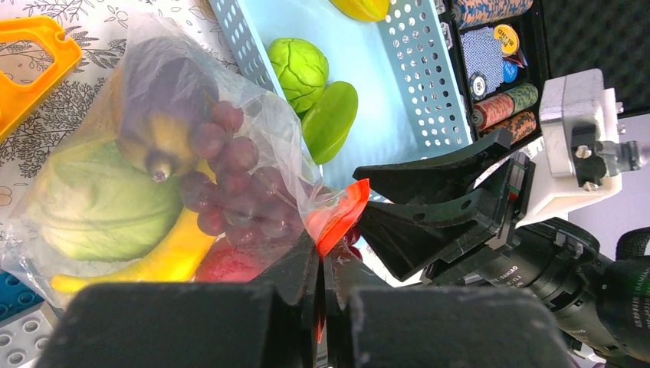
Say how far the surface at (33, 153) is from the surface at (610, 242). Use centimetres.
93.1 cm
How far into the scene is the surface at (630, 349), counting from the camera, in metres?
0.168 m
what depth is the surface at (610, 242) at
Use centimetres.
67.5 cm
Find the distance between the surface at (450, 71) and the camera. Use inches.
14.5 in
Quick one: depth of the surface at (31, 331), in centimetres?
23.2 cm
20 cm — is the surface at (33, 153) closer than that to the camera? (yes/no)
no
